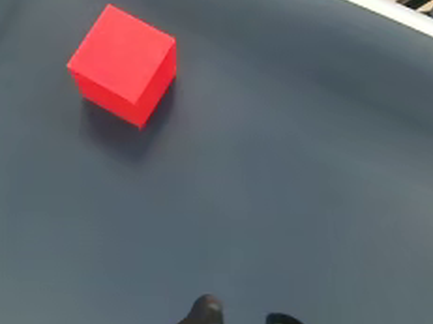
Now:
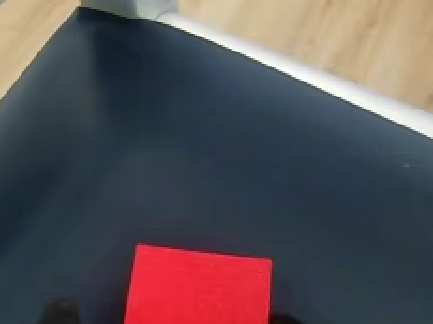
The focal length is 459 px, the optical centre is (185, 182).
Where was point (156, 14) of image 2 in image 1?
out of view
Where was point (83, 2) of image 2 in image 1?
out of view
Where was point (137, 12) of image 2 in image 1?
out of view
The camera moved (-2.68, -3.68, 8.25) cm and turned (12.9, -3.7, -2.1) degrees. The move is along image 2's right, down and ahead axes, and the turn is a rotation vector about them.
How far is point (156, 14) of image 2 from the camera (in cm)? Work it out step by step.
Match in image 1: out of view, so can't triangulate
Depth by eye ≈ 17.1 cm
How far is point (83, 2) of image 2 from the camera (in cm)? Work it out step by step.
Match in image 1: out of view, so can't triangulate
Depth by eye ≈ 17.1 cm
